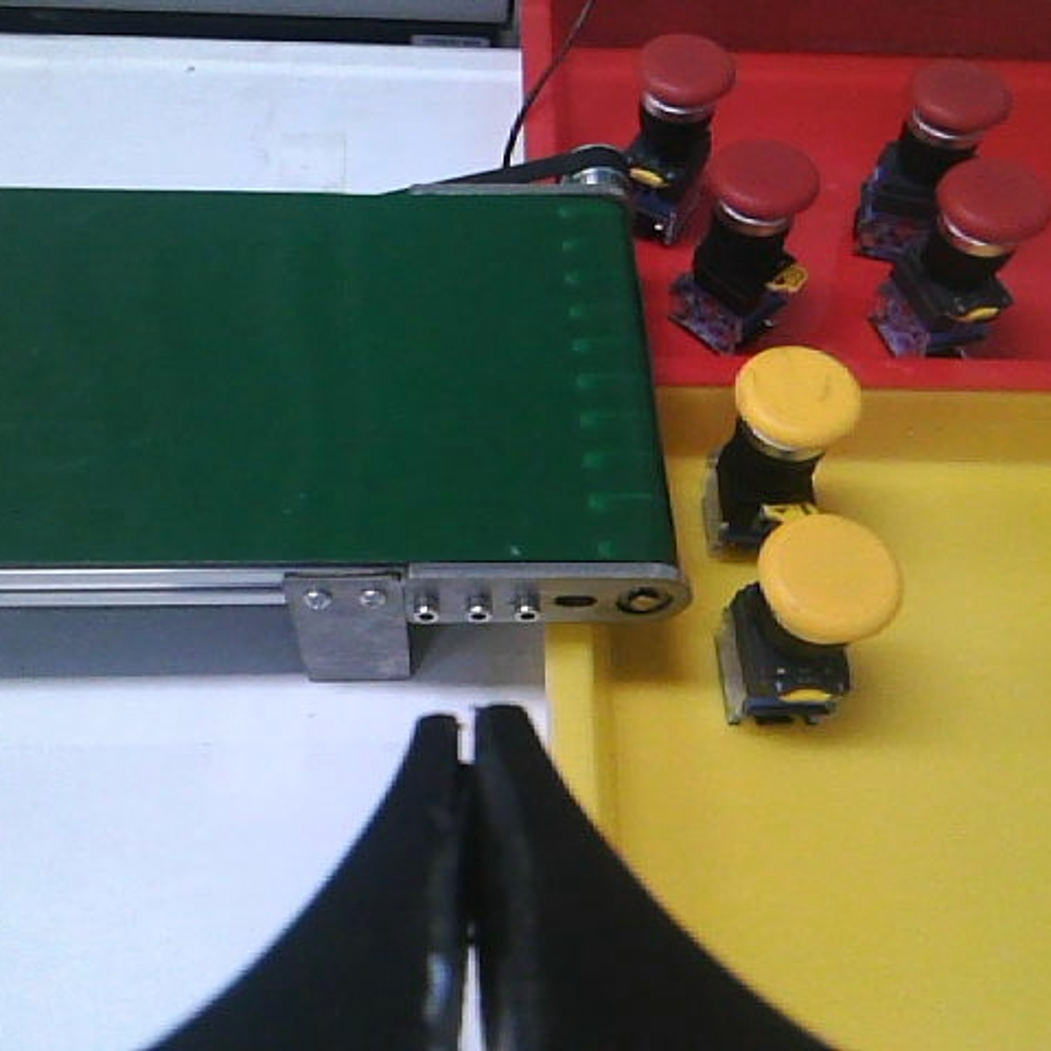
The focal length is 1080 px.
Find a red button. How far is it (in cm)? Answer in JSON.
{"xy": [686, 71], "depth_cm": 40.6}
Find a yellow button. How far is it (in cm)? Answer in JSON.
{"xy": [828, 574], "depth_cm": 28.8}
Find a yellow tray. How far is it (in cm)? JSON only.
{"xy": [936, 865], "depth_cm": 32.2}
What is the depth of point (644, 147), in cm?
43.1
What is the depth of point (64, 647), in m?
0.36
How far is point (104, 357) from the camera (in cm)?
33.2
